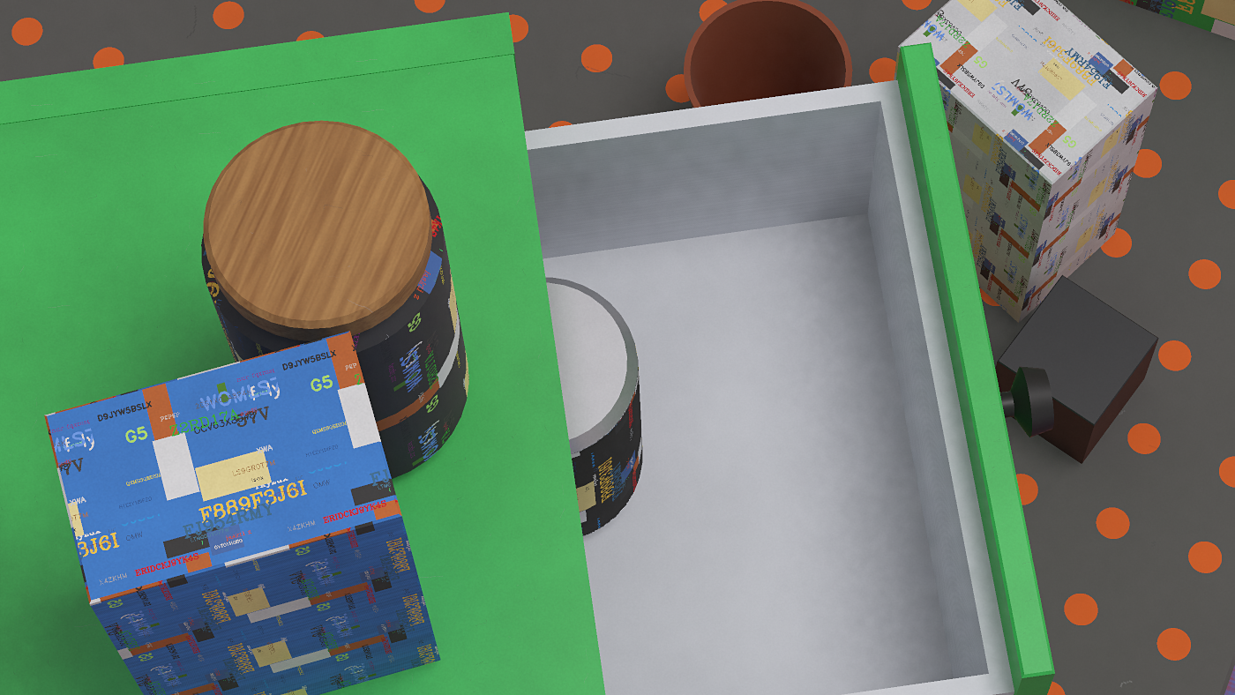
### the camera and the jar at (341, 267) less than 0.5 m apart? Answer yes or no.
No.

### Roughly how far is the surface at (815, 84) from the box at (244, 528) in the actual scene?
Roughly 0.62 m in a straight line.

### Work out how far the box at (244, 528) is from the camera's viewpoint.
It's roughly 1.00 m from the lens.

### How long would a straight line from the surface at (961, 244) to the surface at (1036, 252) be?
Best guess: 0.25 m.

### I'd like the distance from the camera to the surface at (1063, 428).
Approximately 1.50 m.

